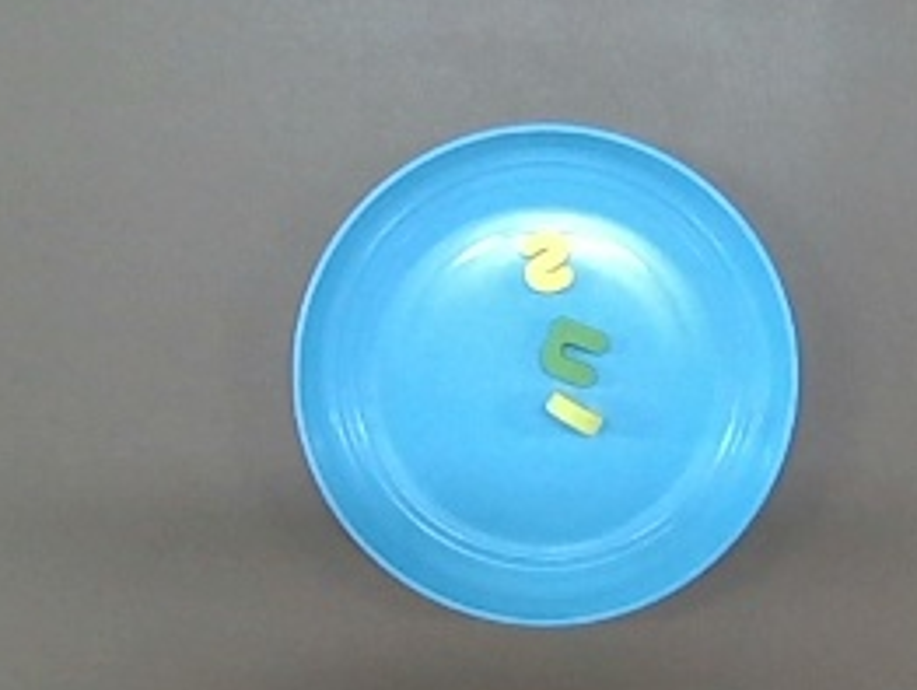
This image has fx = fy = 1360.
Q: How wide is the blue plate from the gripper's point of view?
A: Approximately 19.6 centimeters.
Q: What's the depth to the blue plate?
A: Approximately 54.3 centimeters.
